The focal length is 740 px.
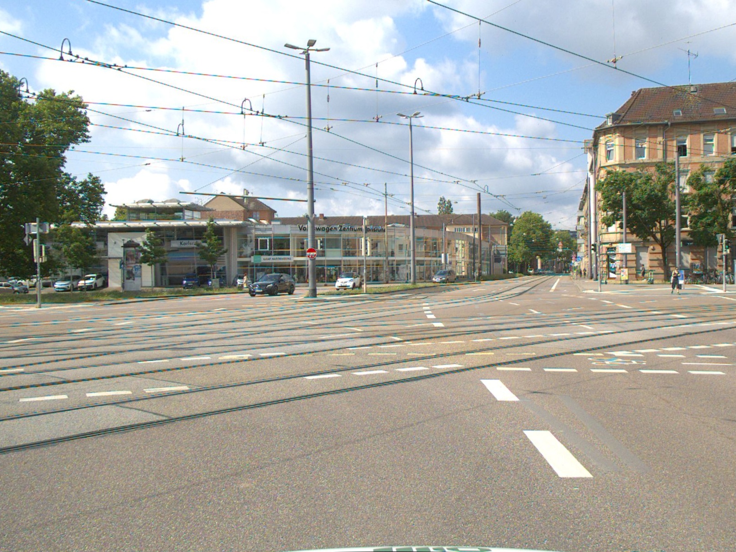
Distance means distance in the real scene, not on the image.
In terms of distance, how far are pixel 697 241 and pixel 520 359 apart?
64224mm

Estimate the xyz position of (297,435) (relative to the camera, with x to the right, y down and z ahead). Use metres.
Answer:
(-0.64, 1.38, 6.78)

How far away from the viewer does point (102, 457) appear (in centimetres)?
604

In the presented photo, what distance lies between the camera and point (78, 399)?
8.82 metres

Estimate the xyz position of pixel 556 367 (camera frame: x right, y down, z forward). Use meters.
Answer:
(2.78, 1.29, 10.89)

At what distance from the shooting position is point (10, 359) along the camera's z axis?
13.6 metres

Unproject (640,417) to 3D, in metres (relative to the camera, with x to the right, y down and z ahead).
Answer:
(2.76, 1.36, 7.44)

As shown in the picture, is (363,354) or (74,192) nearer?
(363,354)

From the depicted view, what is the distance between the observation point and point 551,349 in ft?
43.1

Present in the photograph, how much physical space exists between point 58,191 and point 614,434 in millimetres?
62551

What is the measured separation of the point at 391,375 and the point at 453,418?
2.89 metres

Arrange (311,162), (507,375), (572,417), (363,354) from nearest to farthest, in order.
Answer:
(572,417), (507,375), (363,354), (311,162)

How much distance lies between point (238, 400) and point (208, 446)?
6.67 ft

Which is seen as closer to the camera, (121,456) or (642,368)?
(121,456)

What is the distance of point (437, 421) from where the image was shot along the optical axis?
7.25 meters

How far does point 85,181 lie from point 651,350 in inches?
2482

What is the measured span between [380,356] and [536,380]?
11.4 ft

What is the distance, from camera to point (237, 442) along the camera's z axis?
6422 mm

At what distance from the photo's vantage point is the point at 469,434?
6808 mm

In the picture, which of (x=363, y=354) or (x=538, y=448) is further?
(x=363, y=354)

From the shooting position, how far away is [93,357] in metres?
13.6

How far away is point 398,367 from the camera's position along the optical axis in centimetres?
1102

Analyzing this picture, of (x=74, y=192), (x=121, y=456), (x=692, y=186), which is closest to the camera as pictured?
(x=121, y=456)
